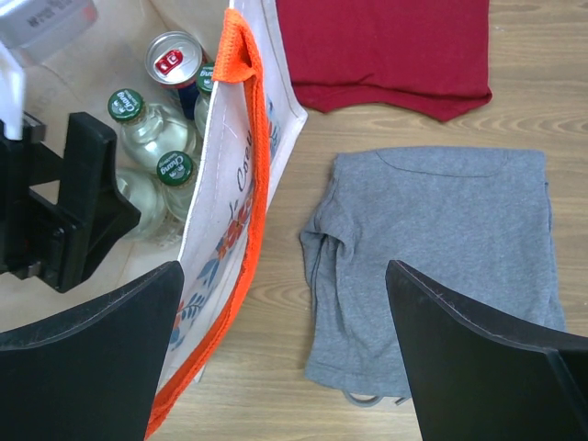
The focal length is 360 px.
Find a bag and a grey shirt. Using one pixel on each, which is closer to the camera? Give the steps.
Bag: at (255, 115), depth: about 21.1 cm
Grey shirt: at (462, 213), depth: about 39.0 cm
Depths: 21.1 < 39.0
Closer to the camera: bag
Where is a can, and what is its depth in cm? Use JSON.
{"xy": [175, 57], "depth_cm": 31.6}
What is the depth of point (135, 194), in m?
0.303
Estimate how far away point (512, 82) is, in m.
0.448
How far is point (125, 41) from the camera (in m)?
0.301
